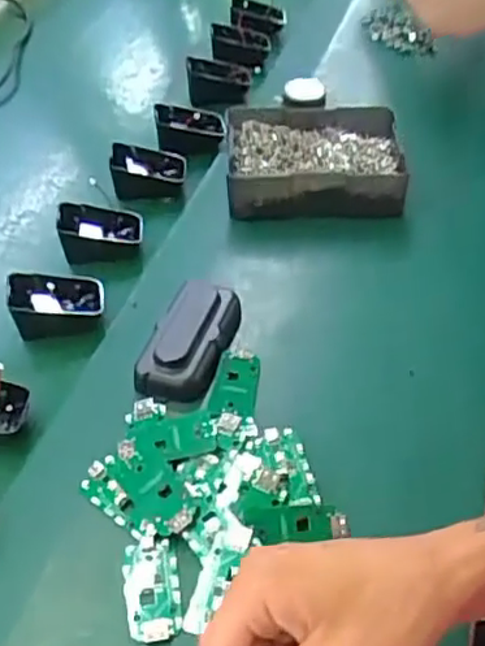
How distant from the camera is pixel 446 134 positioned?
0.816 metres

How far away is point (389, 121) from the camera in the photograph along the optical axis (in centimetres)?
70.9

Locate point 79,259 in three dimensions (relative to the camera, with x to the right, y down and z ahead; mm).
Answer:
(-140, -54, 646)

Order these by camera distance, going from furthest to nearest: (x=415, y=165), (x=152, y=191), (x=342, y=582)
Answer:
(x=415, y=165)
(x=152, y=191)
(x=342, y=582)

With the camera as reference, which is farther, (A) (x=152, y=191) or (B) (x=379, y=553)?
(A) (x=152, y=191)

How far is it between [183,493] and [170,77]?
59.9cm

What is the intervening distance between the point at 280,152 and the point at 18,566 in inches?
17.38

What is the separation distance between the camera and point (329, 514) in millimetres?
436

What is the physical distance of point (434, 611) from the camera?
0.285 meters

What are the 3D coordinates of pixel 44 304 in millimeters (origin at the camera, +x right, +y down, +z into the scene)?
(-156, -14, 591)

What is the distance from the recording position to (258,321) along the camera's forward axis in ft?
1.955

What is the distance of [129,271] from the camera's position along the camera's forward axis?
24.88 inches

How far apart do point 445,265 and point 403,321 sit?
0.067 meters

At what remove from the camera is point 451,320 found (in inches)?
28.43

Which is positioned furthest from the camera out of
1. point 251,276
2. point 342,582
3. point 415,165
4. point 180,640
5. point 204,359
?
point 415,165

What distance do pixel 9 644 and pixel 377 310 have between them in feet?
1.412

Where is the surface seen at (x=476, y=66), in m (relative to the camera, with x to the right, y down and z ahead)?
(0.266, -0.290, 0.831)

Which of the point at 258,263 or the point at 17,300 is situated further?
the point at 258,263

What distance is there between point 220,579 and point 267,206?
350 millimetres

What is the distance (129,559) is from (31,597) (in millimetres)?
58

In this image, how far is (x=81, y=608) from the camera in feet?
1.354

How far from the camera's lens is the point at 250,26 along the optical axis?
2.963 ft

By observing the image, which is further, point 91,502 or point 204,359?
point 204,359
